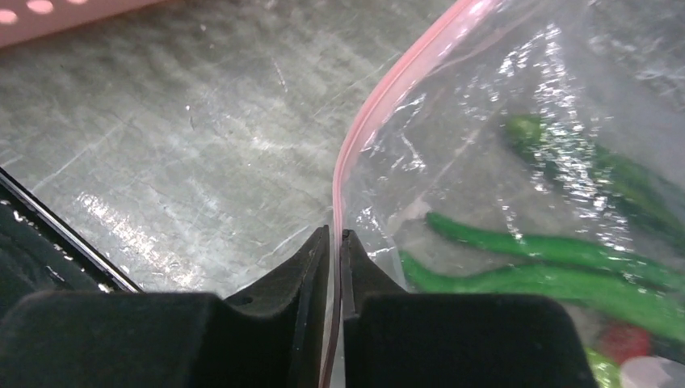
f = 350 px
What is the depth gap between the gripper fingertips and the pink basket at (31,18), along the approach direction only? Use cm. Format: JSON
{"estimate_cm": 7.7}
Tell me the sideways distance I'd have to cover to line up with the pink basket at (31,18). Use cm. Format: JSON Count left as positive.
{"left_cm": 13.6}
